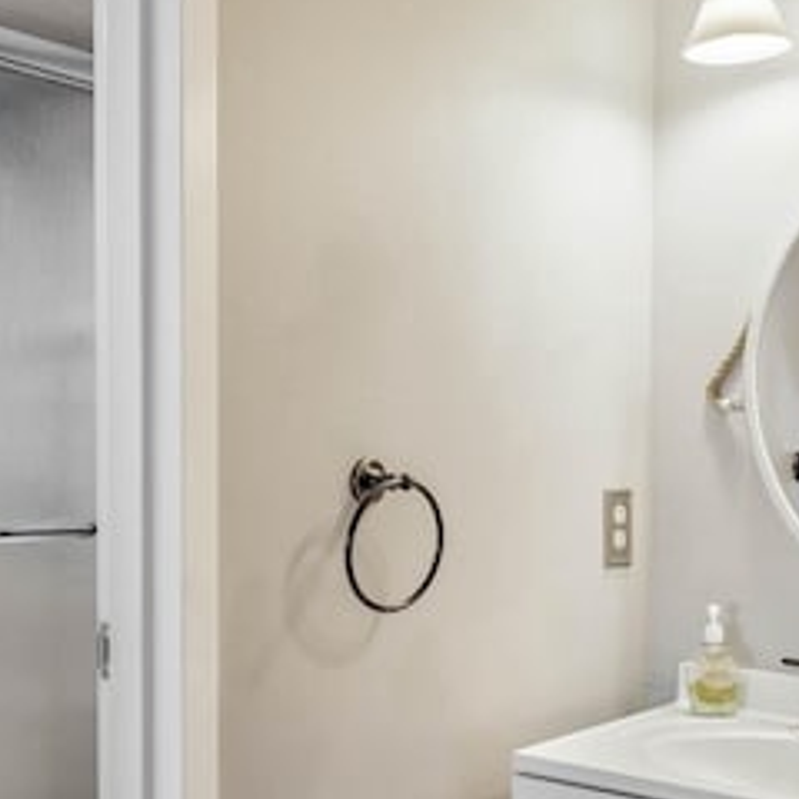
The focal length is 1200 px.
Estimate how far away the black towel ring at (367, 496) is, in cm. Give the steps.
Edge pixels: (381, 462), (382, 616)
Real size ≈ 20.3 cm
Size in the image = √((382 - 381)² + (616 - 462)²) = 154 px
Distance = focal length × real size / size in the image = 1200 × 20.3 / 154 = 158.2 cm
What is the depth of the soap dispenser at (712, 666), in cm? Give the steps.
Edge pixels: (716, 602), (715, 716)
Real size ≈ 18.6 cm
Size in the image = √((716 - 715)² + (716 - 602)²) = 114 px
Distance = focal length × real size / size in the image = 1200 × 18.6 / 114 = 195.8 cm
